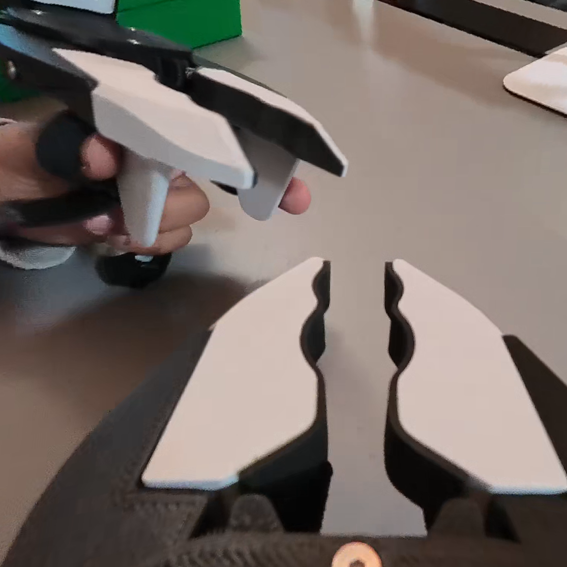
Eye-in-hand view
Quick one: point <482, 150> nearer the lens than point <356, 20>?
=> Yes.
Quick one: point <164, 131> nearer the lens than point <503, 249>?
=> Yes.
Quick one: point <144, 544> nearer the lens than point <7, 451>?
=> Yes.
